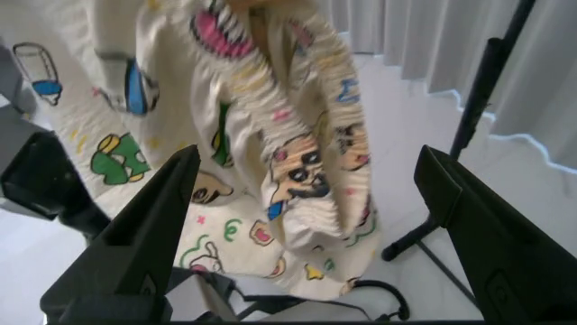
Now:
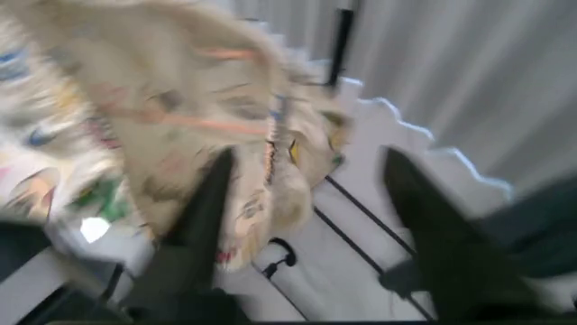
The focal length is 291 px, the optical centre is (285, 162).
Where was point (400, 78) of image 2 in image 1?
[553, 110]
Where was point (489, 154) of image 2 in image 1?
out of view
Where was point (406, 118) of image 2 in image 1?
[558, 159]
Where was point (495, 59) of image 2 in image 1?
out of view
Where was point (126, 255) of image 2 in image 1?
[239, 275]
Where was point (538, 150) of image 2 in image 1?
out of view
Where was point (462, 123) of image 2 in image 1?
out of view
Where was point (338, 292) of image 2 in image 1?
out of view
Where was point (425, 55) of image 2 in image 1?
out of view
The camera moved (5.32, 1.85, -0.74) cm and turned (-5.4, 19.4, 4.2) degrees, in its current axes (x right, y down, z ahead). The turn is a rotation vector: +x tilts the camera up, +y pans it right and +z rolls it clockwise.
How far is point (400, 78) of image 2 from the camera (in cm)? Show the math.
In image 1: (553, 110)
Lens distortion: too large to triangulate
Depth ≈ 130.9 cm
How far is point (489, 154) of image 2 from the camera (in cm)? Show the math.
In image 1: out of view, so can't triangulate
Depth ≈ 116.1 cm
